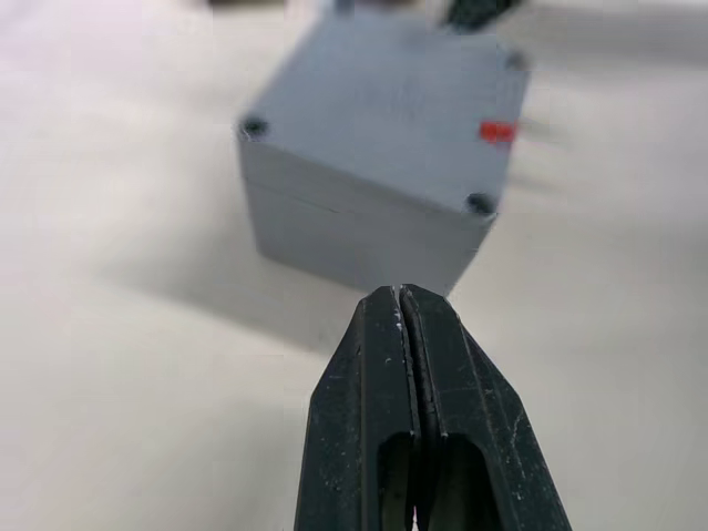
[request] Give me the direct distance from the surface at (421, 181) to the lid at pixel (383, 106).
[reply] In the real scene, the surface at (421, 181) and the lid at pixel (383, 106) are separated by 3.0cm, point to point.
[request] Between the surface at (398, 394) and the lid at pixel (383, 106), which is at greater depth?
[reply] Depth comparison of the surface at (398, 394) and the lid at pixel (383, 106): the farther is the lid at pixel (383, 106).
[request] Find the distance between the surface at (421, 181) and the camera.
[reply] Along the camera's viewing axis, the surface at (421, 181) is 11.1cm out.
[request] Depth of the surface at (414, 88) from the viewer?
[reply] In this image, the depth of the surface at (414, 88) is roughly 13.3cm.
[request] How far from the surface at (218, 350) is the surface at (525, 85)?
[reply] A string stretched from the surface at (525, 85) to the surface at (218, 350) would measure 13.0cm.
